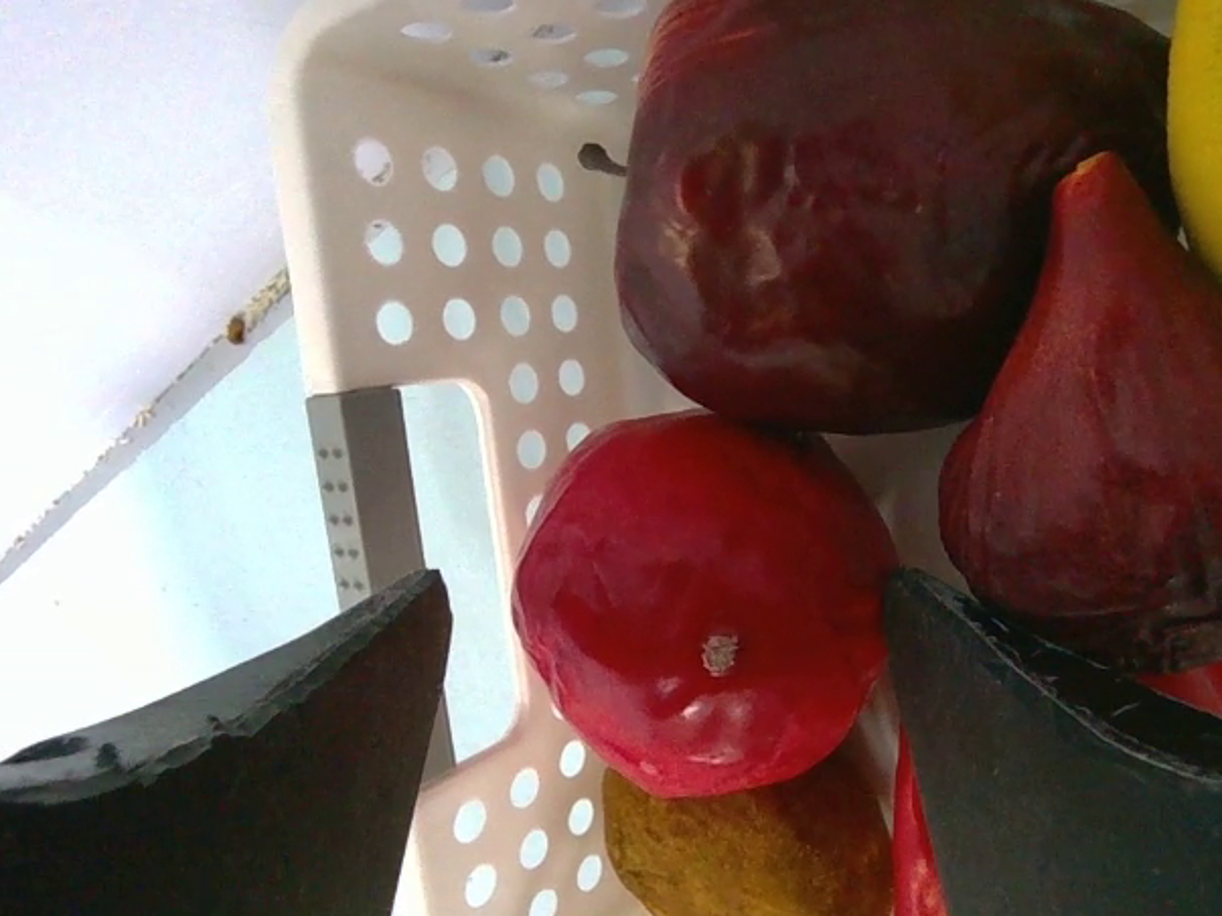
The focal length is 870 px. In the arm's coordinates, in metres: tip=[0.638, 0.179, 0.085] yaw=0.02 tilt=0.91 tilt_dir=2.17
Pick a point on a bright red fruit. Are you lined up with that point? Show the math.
Bright red fruit: pixel (696, 671)
Spot straight below the gripper: (666, 590)
Gap right in the image ≈ 0.012 m
Gap up in the image ≈ -0.009 m
Image right, in the arm's axes = (cos(yaw), sin(yaw)) = (cos(0.02), sin(0.02)) = (1.000, 0.020)
Image up, in the arm's axes = (-sin(yaw), cos(yaw)) = (-0.020, 1.000)
Move = gap right · image right + gap up · image up = 0.012 · (1.000, 0.020) + (-0.009) · (-0.020, 1.000) = (0.012, -0.009) m
New position = tip + move = (0.638, 0.179) + (0.012, -0.009) = (0.650, 0.170) m
Length of the move = √(0.012² + (-0.009)²) = 0.015 m
Lined up (within 0.02 m)? 0.015 < 0.02, so yes
